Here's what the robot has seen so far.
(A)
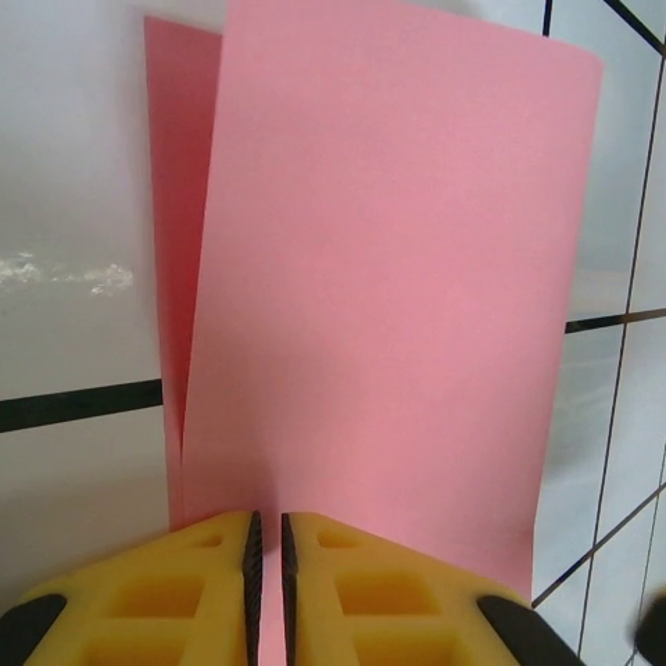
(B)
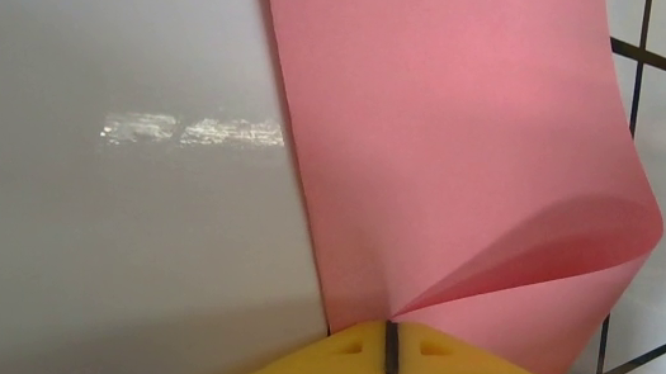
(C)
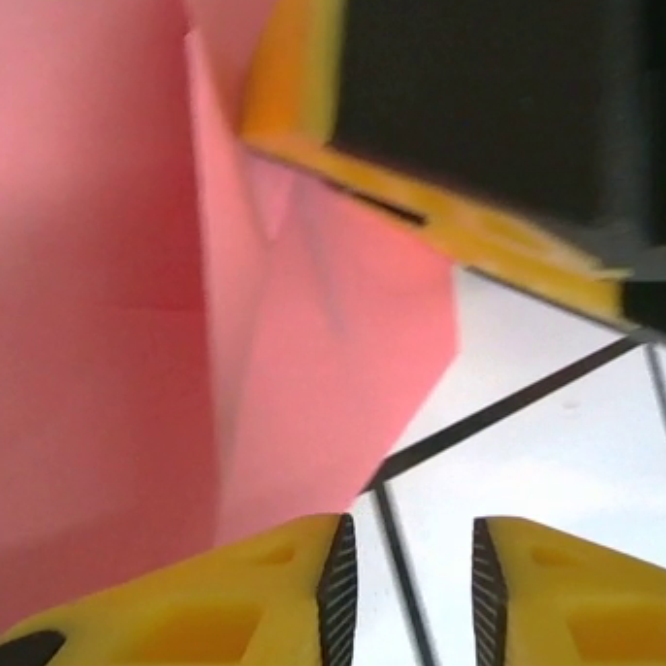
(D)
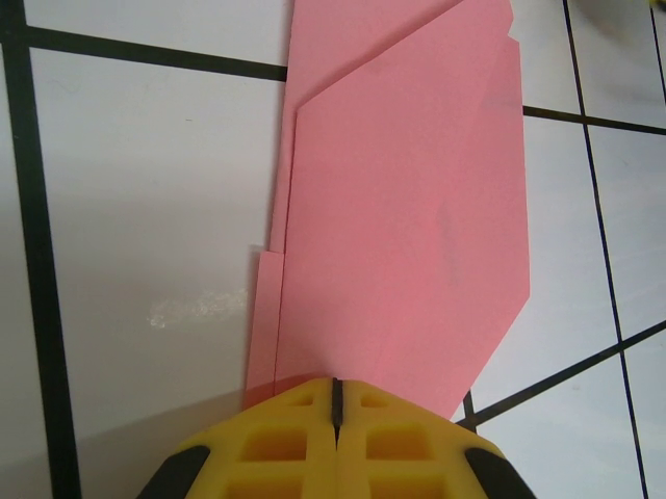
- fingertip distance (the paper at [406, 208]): 2.1 in
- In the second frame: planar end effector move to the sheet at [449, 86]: right 0.4 in, up 1.7 in
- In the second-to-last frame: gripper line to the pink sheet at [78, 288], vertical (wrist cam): up 0.8 in
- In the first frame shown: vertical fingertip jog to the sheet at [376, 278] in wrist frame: up 1.5 in
